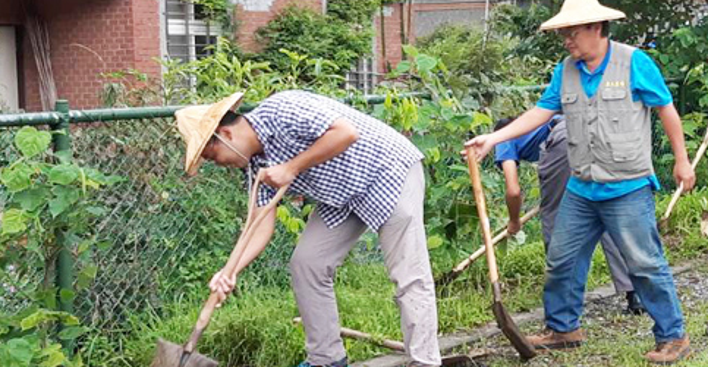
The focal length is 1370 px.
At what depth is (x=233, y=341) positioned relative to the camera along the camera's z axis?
680 cm

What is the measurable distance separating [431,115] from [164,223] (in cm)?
186

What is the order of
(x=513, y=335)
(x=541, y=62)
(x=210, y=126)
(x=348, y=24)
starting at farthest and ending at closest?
(x=348, y=24), (x=541, y=62), (x=513, y=335), (x=210, y=126)

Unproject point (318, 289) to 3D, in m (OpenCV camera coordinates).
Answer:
(-0.16, 0.49, 6.35)

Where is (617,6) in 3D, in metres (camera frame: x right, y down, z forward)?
(2.89, -1.93, 14.92)

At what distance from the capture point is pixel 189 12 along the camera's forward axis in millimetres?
16618

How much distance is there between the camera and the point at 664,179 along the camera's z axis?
41.1 ft

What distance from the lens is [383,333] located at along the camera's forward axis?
24.0ft

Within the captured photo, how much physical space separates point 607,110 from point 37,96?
1072 cm

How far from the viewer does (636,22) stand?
14770mm

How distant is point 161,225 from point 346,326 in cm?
112

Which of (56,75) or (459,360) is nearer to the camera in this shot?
(459,360)

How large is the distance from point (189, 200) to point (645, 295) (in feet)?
8.06

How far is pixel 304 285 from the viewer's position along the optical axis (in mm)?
6329

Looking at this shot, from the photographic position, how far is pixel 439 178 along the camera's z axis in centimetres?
829

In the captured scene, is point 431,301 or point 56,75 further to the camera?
point 56,75

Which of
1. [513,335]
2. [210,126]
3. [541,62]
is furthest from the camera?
[541,62]

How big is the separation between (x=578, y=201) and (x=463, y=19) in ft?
74.2

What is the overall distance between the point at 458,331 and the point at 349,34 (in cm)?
1028

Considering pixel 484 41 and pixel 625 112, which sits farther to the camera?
pixel 484 41

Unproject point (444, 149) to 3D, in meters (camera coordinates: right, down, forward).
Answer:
(0.56, -0.21, 8.39)

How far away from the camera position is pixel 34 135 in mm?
5978

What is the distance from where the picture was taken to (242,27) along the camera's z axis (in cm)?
1697
